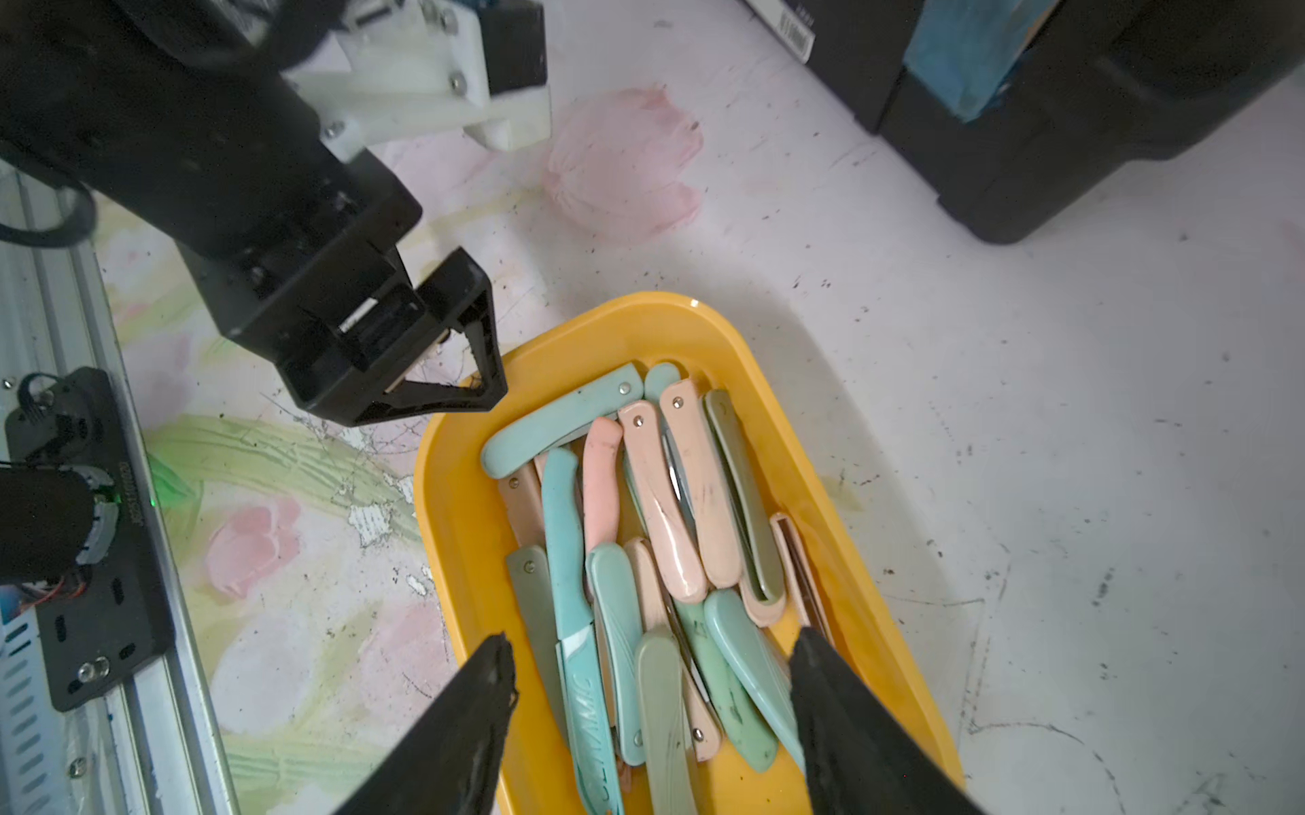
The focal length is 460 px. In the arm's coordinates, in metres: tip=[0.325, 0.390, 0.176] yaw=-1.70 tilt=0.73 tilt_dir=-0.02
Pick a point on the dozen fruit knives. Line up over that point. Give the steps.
Dozen fruit knives: at (677, 509)
Spot straight below the gripper: (673, 588)
Gap right in the image ≈ 0.002 m
Gap up in the image ≈ 0.034 m
Image right, in the arm's axes = (cos(yaw), sin(yaw)) = (cos(-1.70), sin(-1.70)) = (-0.129, -0.992)
Image up, in the arm's axes = (-sin(yaw), cos(yaw)) = (0.992, -0.129)
Move = gap right × image right + gap up × image up = 0.002 × (-0.129, -0.992) + 0.034 × (0.992, -0.129) = (0.033, -0.006) m
Target = tip + move = (0.325, 0.390) + (0.033, -0.006) = (0.358, 0.384) m
Distance to move = √(0.033² + (-0.006)²) = 0.034 m
Lined up already (within 0.02 m)? 0.034 ≥ 0.02, so no
